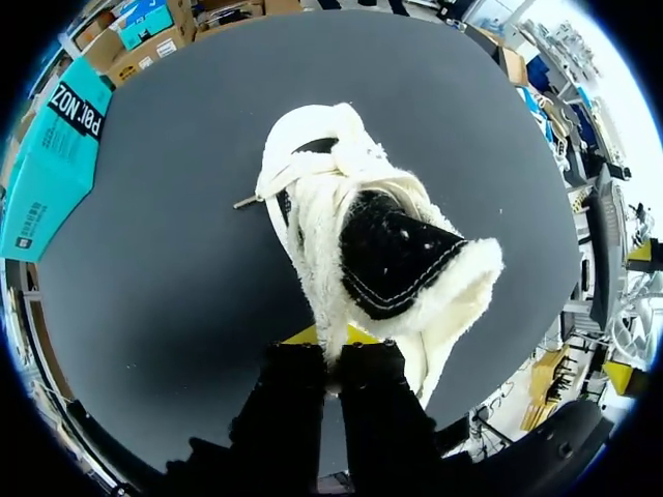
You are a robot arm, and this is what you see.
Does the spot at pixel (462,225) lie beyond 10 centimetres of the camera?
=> Yep
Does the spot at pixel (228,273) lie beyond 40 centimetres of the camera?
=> Nope
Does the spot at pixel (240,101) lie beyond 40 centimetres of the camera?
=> Nope
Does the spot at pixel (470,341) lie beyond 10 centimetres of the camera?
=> Yep
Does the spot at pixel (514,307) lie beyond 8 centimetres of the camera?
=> Yep
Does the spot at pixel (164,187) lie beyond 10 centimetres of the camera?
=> Yep
